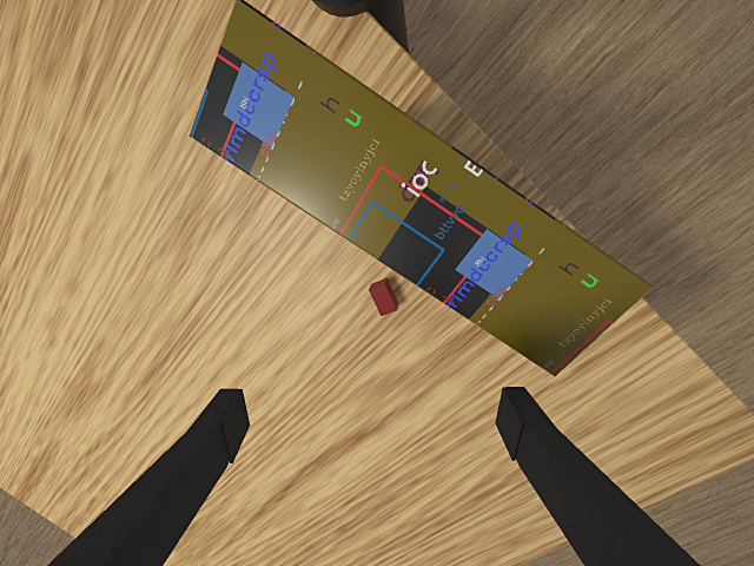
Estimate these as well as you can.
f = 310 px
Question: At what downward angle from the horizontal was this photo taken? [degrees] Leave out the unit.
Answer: 70

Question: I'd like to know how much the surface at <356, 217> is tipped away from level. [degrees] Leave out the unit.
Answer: 0

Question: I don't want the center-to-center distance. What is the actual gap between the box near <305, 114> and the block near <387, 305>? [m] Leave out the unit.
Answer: 0.08

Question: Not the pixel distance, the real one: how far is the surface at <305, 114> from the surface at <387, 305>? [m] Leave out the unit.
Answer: 0.27

